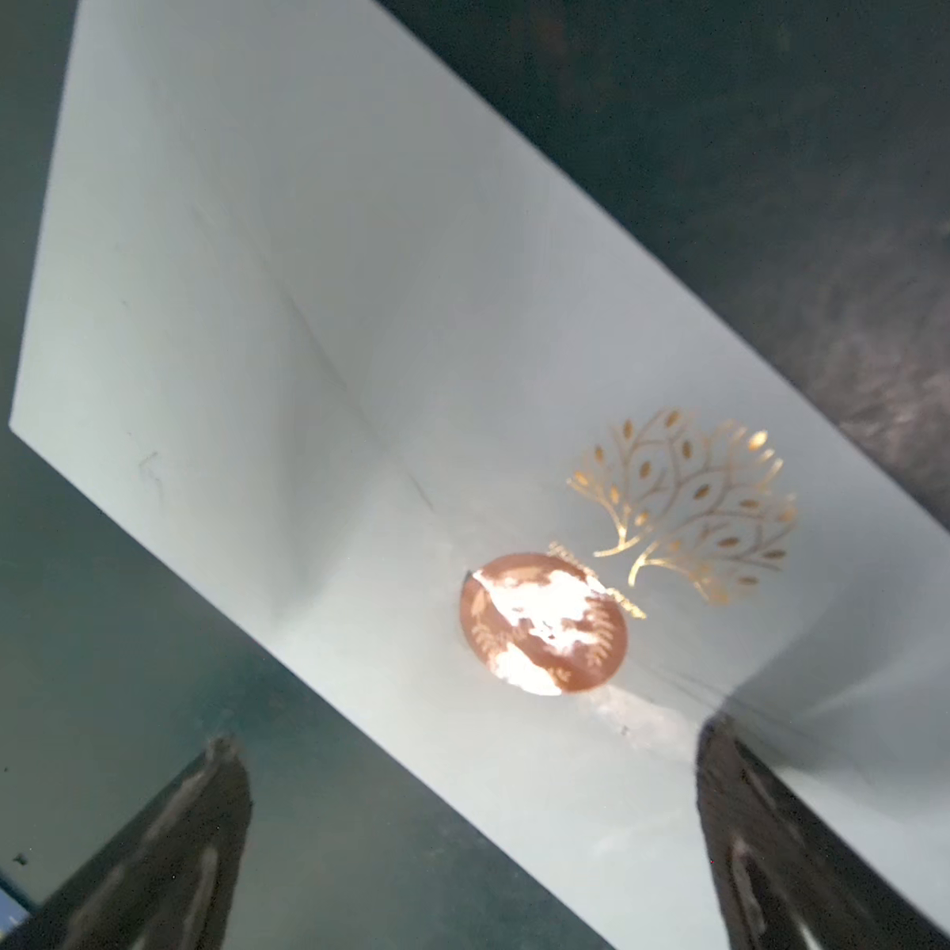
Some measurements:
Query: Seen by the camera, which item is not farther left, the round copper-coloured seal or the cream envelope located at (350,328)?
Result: The round copper-coloured seal
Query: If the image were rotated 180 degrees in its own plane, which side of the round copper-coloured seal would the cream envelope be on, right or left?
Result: Right
